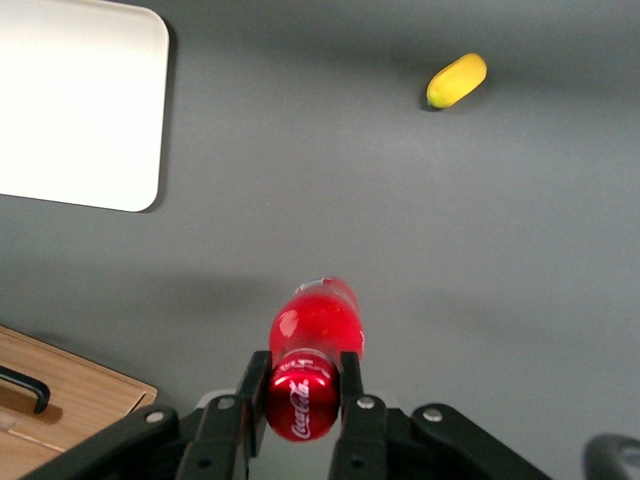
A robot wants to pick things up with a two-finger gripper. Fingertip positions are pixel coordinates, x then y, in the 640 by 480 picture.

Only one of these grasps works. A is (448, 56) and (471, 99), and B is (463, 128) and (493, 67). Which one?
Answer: A

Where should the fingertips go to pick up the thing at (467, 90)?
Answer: [[439, 64], [465, 103]]

